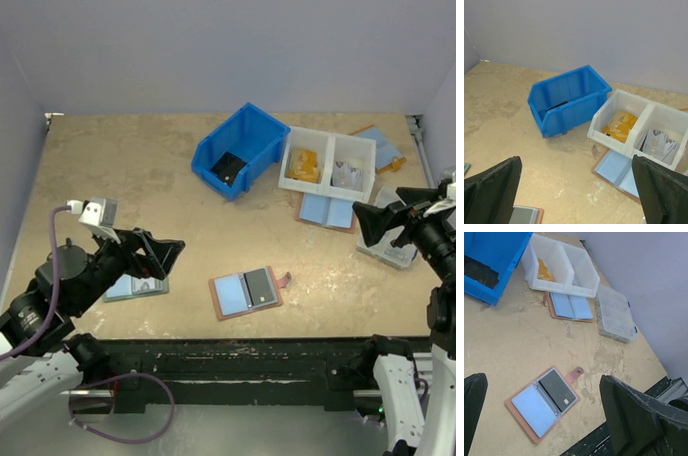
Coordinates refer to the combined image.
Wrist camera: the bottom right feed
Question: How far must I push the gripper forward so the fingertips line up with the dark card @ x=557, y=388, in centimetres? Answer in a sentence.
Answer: The approach depth from the fingertips to the dark card @ x=557, y=388 is about 15.2 cm.

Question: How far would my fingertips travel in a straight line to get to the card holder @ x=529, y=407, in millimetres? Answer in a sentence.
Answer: The gap between the jaw tips and the card holder @ x=529, y=407 is about 290 mm.

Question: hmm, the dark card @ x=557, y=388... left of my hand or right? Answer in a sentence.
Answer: For alignment with the dark card @ x=557, y=388, the direction of travel is right.

